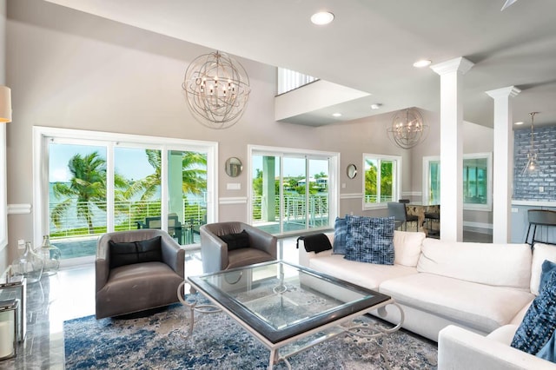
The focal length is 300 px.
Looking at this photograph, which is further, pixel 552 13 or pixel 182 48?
pixel 182 48

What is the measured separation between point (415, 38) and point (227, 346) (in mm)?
3158

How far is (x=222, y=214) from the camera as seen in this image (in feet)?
18.9

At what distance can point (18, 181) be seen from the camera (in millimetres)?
3959

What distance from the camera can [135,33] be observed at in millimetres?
4793

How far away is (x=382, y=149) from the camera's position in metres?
8.70

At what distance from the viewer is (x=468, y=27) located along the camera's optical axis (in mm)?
2557

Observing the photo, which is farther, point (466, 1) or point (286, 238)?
point (286, 238)

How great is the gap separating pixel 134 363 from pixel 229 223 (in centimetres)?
216

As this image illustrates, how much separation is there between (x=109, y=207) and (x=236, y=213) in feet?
7.40

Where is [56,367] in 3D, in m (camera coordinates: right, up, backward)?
(-1.29, -1.07, -1.72)

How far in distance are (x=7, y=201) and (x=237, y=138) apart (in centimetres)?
361

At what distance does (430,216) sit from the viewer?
664cm

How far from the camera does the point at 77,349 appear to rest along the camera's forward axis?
88.5 inches

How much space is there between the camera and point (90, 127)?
4.45 meters

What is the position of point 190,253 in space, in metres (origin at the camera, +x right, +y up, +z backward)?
(-1.55, -1.21, -5.24)

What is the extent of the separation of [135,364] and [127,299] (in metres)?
0.76

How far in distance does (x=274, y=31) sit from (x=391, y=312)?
268 cm

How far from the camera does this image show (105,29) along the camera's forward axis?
454 cm

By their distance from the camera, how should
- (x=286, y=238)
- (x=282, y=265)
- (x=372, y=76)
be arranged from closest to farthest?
(x=282, y=265)
(x=372, y=76)
(x=286, y=238)

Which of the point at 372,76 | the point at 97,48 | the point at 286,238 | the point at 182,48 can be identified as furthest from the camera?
the point at 286,238

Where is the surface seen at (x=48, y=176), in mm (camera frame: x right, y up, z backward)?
(-3335, 120, -4293)

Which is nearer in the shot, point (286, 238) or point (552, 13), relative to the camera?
point (552, 13)
